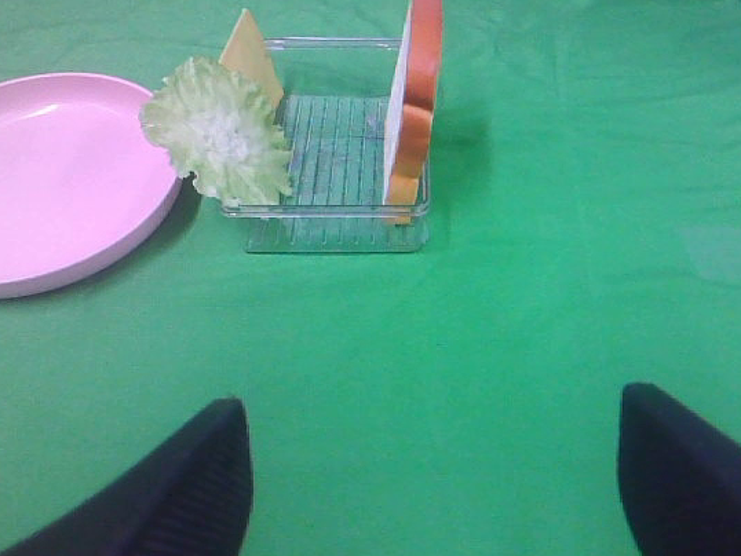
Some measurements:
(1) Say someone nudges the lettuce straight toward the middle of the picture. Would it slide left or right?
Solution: right
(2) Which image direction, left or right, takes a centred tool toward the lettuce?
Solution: left
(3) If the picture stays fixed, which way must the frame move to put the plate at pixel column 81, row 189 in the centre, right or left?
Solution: left
